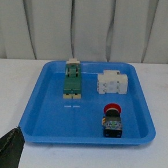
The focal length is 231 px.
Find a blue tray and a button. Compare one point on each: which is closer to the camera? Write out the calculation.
Blue tray: pixel (46, 119), depth ≈ 49.8 cm
Button: pixel (112, 122), depth ≈ 45.1 cm
Compare the depths: 45.1 < 49.8
Closer to the camera: button
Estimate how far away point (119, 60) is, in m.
0.742
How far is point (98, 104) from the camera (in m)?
0.552
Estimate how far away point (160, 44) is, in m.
0.713
